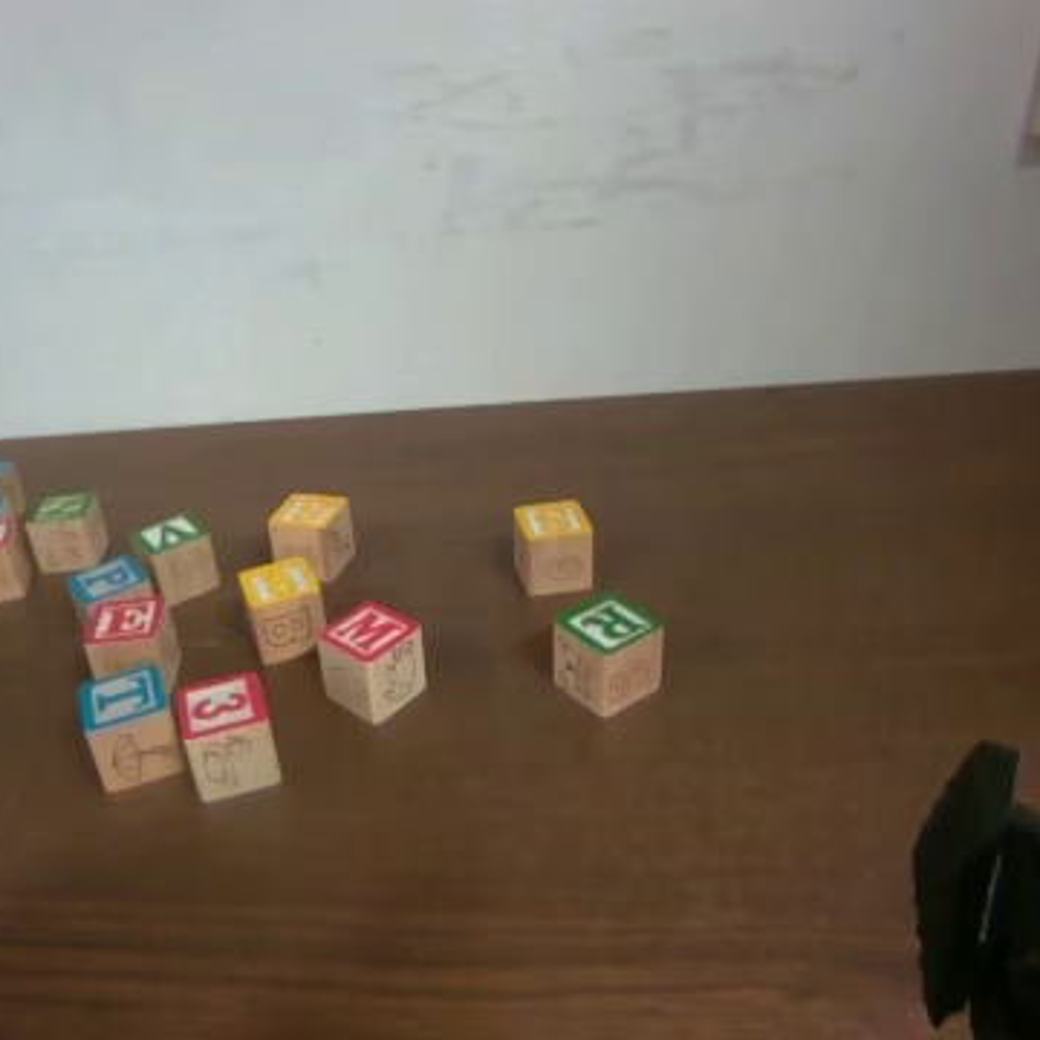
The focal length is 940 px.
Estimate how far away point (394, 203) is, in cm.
56.2
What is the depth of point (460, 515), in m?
0.50
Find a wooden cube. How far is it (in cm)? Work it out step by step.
Position in the image: (226, 726)
Edges: (214, 684), (242, 793)
Size in the image = sqrt((242 - 214)**2 + (793 - 684)**2) = 113 px
Real size ~ 4.0 cm
Depth = focal length * real size / size in the image = 940 * 4.0 / 113 = 33.3 cm
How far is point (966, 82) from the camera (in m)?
0.51
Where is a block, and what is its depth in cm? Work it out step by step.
Position in the image: (611, 634)
Edges: (603, 715), (612, 597)
Size in the image = sqrt((612 - 603)**2 + (715 - 597)**2) = 118 px
Real size ~ 4.5 cm
Depth = focal length * real size / size in the image = 940 * 4.5 / 118 = 35.8 cm
